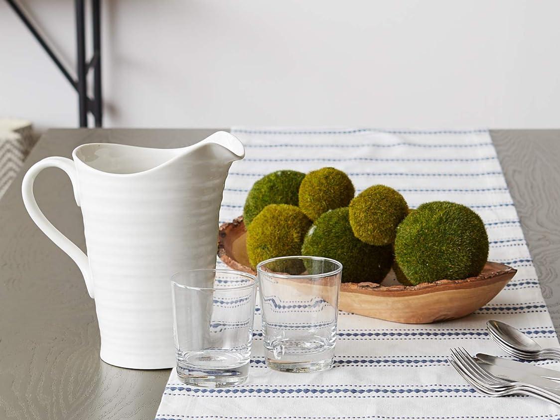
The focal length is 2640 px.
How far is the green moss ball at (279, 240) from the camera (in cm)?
266.5
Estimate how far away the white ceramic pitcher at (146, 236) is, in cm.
247.9
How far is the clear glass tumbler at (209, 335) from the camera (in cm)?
246.2
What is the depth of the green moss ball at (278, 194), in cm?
274.8
